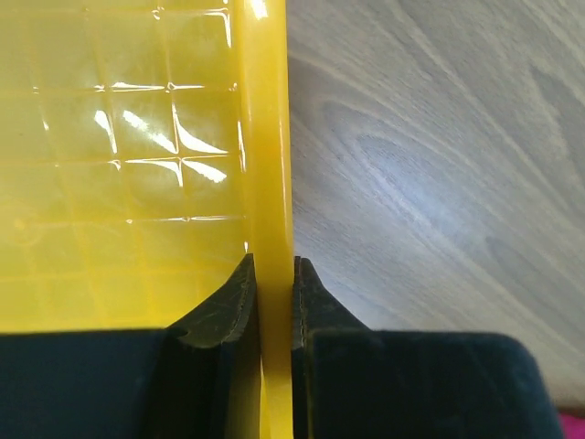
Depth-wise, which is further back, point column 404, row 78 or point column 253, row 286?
point column 404, row 78

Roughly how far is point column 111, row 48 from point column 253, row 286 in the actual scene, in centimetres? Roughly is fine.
about 12 centimeters

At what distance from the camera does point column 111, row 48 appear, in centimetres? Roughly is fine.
about 15 centimeters

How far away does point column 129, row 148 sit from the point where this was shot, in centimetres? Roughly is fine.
about 16 centimeters

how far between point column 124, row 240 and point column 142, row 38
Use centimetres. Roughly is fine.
about 9 centimeters

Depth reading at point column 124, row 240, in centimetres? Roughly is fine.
about 18 centimeters

